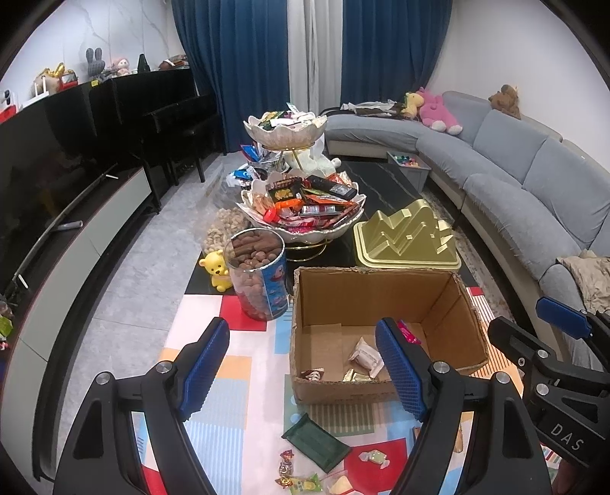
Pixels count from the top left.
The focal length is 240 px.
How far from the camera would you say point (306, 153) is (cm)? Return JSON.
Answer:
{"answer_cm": 77.9}
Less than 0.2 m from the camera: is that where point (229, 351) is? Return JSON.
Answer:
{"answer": false}
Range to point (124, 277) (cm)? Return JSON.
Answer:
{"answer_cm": 104.6}
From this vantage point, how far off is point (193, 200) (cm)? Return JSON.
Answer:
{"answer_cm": 161.5}
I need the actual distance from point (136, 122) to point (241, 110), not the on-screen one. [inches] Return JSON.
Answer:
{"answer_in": 50.1}
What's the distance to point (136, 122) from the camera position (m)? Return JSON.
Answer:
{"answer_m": 1.059}
